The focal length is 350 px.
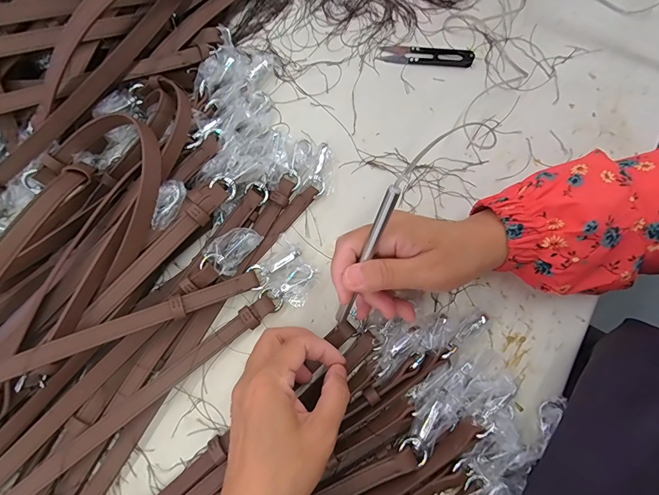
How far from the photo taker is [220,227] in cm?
32.0

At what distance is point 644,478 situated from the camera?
18.5 cm

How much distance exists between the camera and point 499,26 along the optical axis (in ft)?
1.279

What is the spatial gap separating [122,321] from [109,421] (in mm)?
82

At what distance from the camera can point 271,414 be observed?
225mm

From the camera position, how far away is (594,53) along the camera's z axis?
382mm

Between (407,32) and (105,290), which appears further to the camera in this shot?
(407,32)

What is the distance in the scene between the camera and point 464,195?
349 millimetres

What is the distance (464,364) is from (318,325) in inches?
5.00

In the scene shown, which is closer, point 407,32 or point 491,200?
point 491,200

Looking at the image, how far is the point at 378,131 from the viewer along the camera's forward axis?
1.216ft

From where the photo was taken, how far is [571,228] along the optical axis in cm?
25.7

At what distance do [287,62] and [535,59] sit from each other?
10.67 inches

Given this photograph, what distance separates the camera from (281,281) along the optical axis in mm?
322

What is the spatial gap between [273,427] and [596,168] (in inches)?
11.86

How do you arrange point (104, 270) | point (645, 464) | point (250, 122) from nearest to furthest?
1. point (645, 464)
2. point (104, 270)
3. point (250, 122)

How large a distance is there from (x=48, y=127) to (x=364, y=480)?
409 mm

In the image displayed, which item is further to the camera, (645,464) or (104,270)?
(104,270)

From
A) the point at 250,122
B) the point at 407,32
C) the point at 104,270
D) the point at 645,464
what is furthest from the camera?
the point at 407,32

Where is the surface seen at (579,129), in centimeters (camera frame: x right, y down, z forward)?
(25.8, -12.2, 36.4)

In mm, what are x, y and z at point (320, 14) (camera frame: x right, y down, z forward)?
(-10, -269, 407)

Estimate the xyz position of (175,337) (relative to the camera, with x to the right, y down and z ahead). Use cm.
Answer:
(-13.7, 8.0, 31.3)

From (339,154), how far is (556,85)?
0.245 meters
